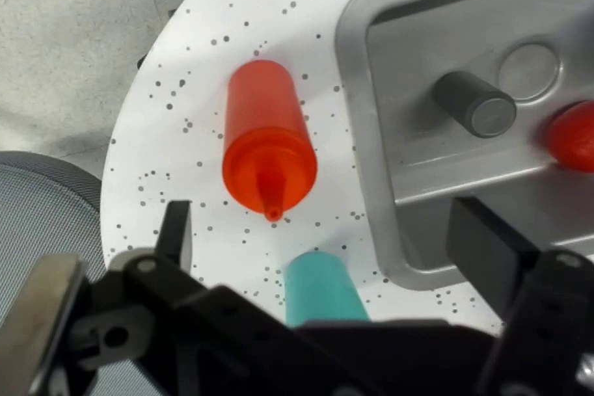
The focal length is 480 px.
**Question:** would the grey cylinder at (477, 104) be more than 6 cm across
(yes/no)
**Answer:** No

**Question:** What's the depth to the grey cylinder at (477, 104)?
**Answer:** 26.0 cm

